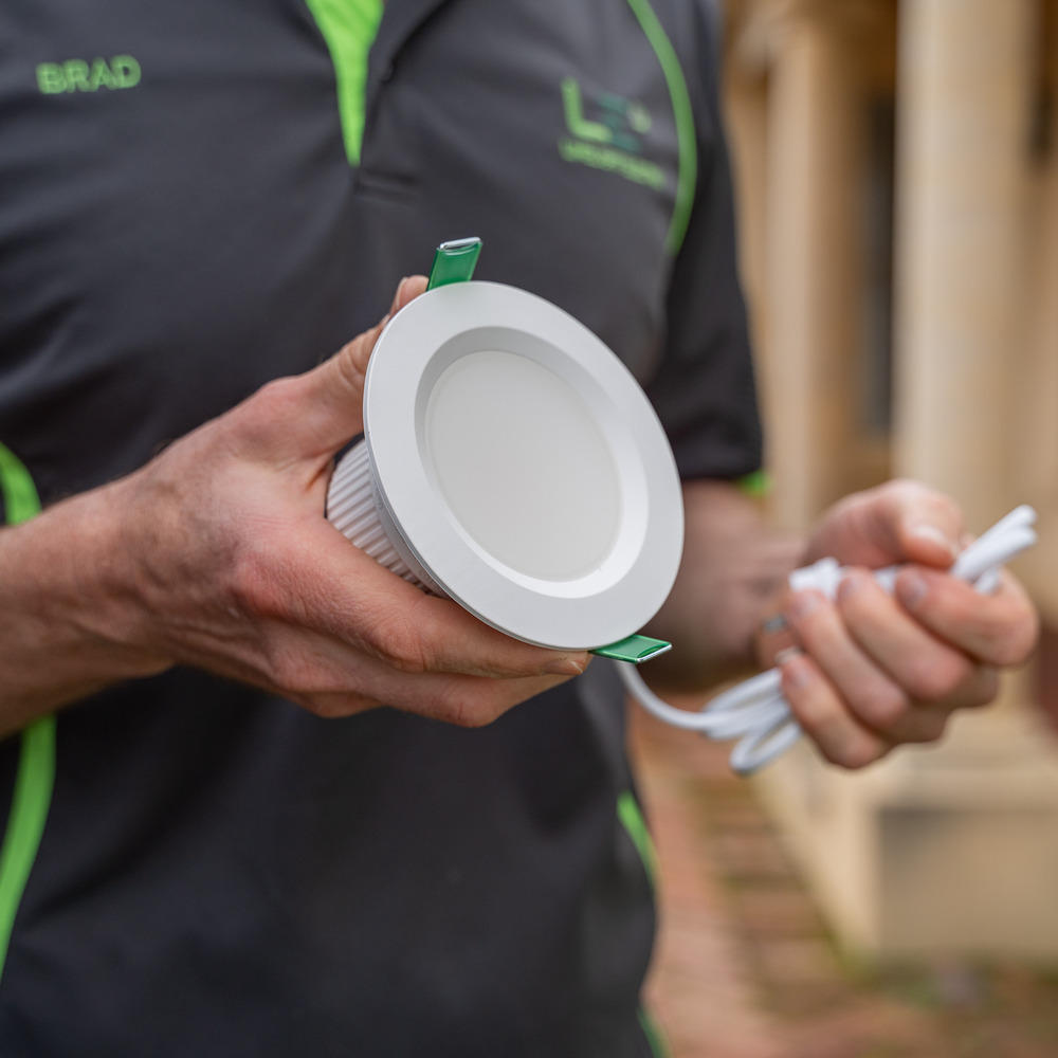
Does a 0.2 meters opening suffice to grasp the white light fitting across its width? True or false?
Answer: True
How much is the distance from the green mounting clip @ x=634, y=650 to the white light fitting @ x=511, y=466? Reply in plain English.
Answer: The actual distance between the green mounting clip @ x=634, y=650 and the white light fitting @ x=511, y=466 is close to 0.059 meters.
